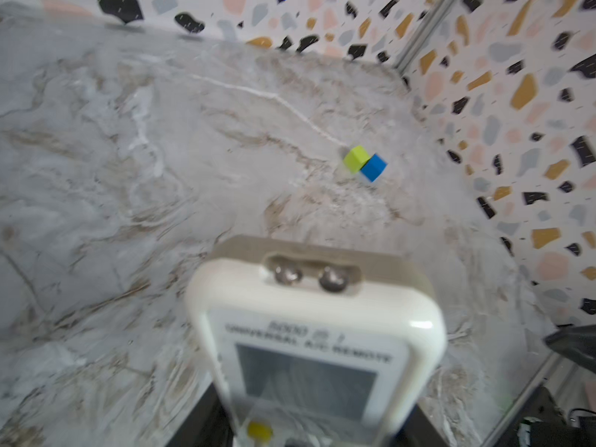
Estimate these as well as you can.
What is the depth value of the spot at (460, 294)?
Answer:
42.9 cm
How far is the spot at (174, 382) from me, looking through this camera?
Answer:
23.6 cm
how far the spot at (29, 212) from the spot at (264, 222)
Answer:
23.9 cm
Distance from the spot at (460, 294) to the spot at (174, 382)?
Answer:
44.8 cm
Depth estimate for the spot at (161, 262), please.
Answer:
27.7 cm
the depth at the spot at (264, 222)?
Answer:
34.6 cm
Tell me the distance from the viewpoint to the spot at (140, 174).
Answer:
31.1 cm
